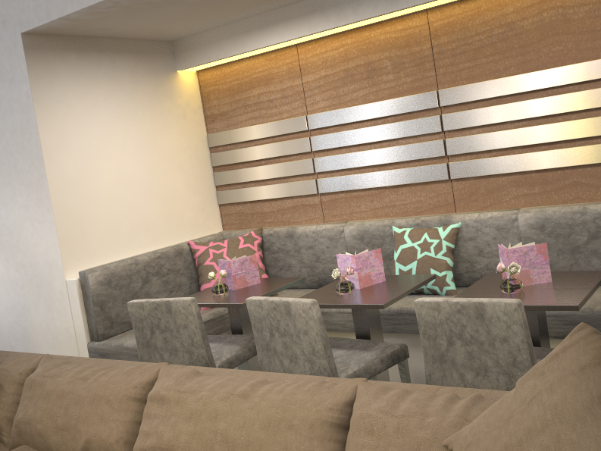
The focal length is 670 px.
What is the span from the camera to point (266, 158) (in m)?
4.43

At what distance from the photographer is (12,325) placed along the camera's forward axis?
419 cm

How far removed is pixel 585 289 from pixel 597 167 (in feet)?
3.39

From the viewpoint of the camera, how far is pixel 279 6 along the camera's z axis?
3894 mm

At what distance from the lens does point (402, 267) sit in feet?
11.8

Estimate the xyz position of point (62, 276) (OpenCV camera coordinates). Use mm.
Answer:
(-1315, 278, 3796)

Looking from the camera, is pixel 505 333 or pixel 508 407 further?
pixel 505 333

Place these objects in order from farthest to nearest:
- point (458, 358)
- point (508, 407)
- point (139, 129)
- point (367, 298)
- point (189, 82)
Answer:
point (189, 82), point (139, 129), point (367, 298), point (458, 358), point (508, 407)

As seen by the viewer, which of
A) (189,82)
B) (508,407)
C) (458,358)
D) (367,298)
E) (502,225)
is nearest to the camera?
(508,407)

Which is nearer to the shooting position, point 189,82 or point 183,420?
point 183,420

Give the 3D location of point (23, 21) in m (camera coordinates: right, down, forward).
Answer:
(-1.48, -1.09, 3.60)

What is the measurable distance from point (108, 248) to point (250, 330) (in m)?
1.08

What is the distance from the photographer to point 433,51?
362 cm

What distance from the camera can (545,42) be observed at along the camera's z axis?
3.26m

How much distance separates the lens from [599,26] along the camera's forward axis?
3.11 meters

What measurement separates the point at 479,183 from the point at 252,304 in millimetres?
1555

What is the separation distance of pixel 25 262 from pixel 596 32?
334cm

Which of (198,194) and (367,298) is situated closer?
(367,298)

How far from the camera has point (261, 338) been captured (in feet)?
9.09

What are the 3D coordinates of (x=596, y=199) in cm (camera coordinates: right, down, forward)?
(147, -13, 327)

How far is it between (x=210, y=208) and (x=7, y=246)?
1.30 metres

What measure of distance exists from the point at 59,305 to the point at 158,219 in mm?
811

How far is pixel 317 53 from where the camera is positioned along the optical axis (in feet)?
13.3
